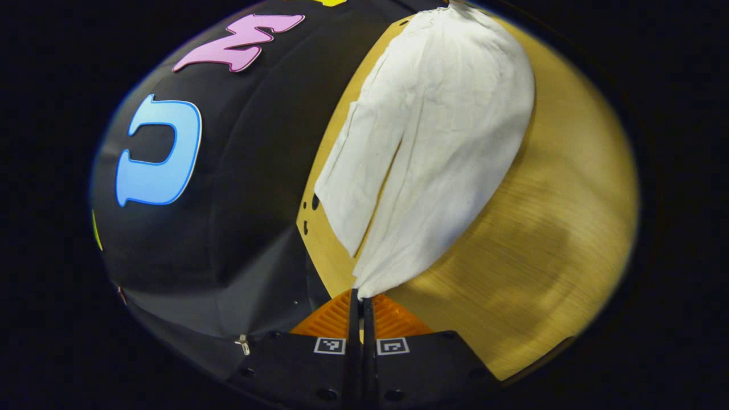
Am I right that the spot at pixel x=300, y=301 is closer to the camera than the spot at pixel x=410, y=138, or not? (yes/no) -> no
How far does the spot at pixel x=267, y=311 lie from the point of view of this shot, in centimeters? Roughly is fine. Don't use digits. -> forty-six centimetres
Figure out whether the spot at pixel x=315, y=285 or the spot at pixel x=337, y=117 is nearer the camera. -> the spot at pixel x=337, y=117
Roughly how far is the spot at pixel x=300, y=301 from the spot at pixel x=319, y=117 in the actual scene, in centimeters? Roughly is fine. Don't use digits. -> sixty-nine centimetres
